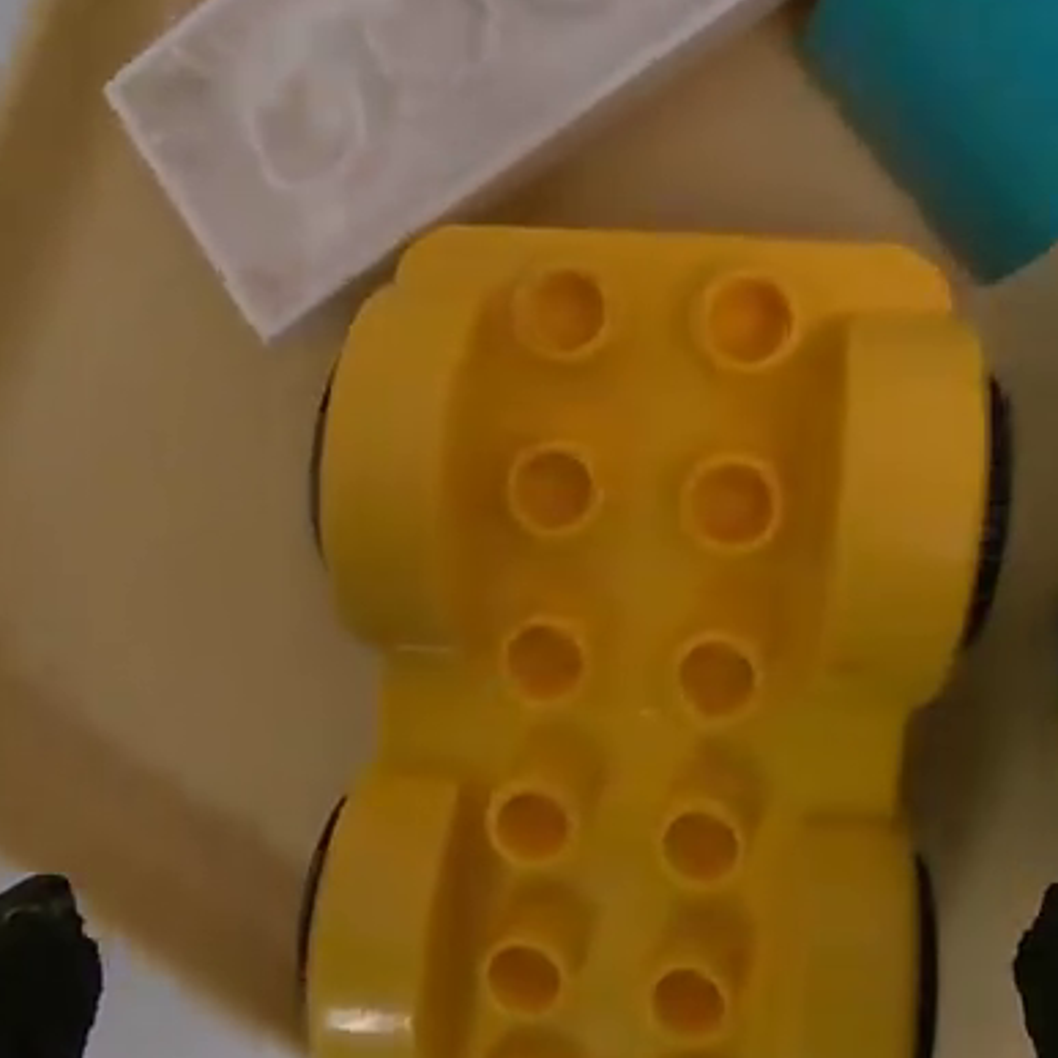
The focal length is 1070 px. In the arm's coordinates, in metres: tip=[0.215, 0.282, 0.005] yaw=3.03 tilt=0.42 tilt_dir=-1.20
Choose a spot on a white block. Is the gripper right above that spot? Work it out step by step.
White block: at (405, 53)
Spot straight below the gripper: (574, 896)
Error right in the picture ≈ -0.019 m
Error up in the picture ≈ 0.085 m
Picture right, in the arm's axes = (cos(yaw), sin(yaw)) = (cos(3.03), sin(3.03)) = (-0.994, 0.111)
Picture up, in the arm's axes = (-sin(yaw), cos(yaw)) = (-0.111, -0.994)
Move = error right * picture right + error up * picture up = -0.019 * (-0.994, 0.111) + 0.085 * (-0.111, -0.994) = (0.009, -0.087) m
Target = tip + move = (0.215, 0.282) + (0.009, -0.087) = (0.224, 0.195) m
Distance to move = sqrt(0.009^2 + (-0.087)^2) = 0.087 m
Lined up (within 0.02 m)? 0.087 >= 0.02, so no
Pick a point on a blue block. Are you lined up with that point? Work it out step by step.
Blue block: at (1032, 50)
Spot straight below the gripper: (574, 896)
Error right in the picture ≈ 0.040 m
Error up in the picture ≈ 0.078 m
Picture right, in the arm's axes = (cos(yaw), sin(yaw)) = (cos(3.03), sin(3.03)) = (-0.994, 0.111)
Picture up, in the arm's axes = (-sin(yaw), cos(yaw)) = (-0.111, -0.994)
Move = error right * picture right + error up * picture up = 0.040 * (-0.994, 0.111) + 0.078 * (-0.111, -0.994) = (-0.048, -0.073) m
Target = tip + move = (0.215, 0.282) + (-0.048, -0.073) = (0.167, 0.209) m
Distance to move = sqrt((-0.048)^2 + (-0.073)^2) = 0.087 m
Lined up (within 0.02 m)? 0.087 >= 0.02, so no
